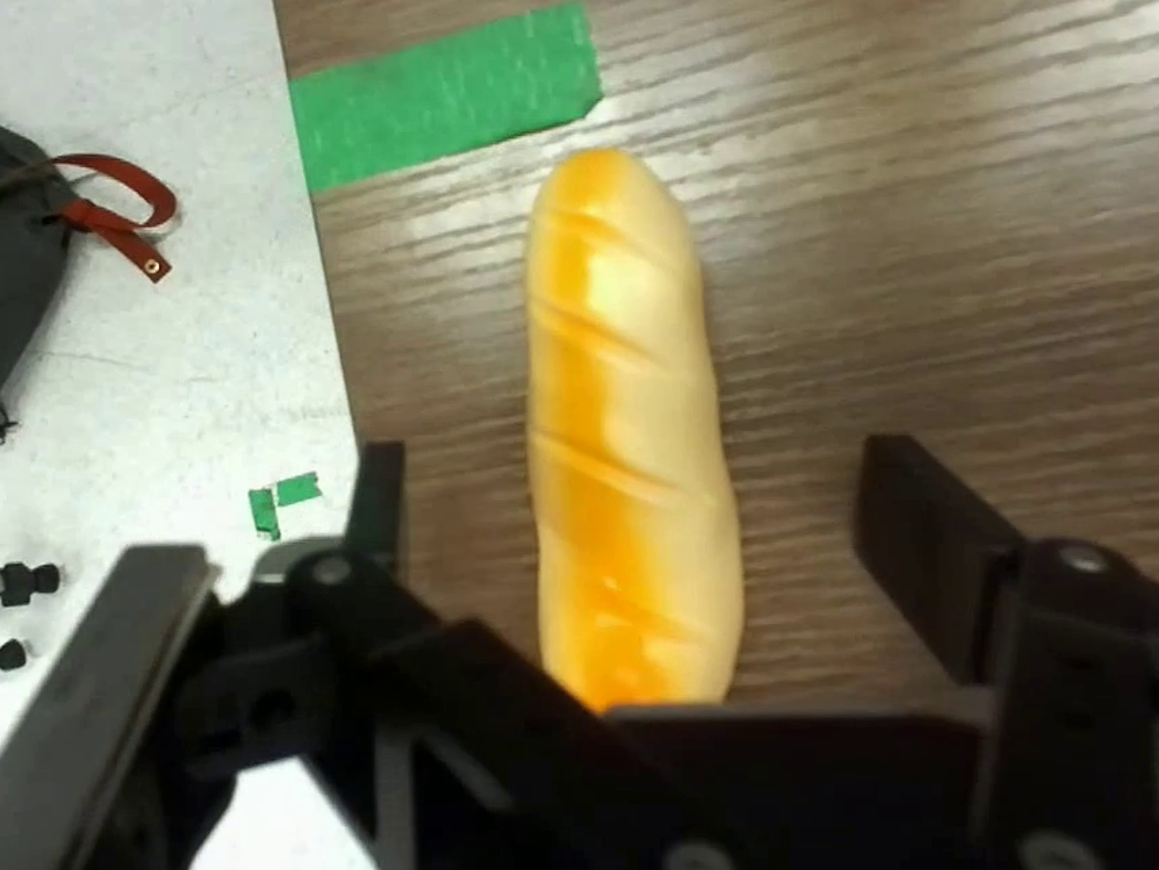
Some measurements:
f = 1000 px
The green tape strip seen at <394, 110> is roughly 1 inch across.
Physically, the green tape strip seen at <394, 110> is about 2 inches in length.
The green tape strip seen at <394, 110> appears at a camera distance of 8 inches.
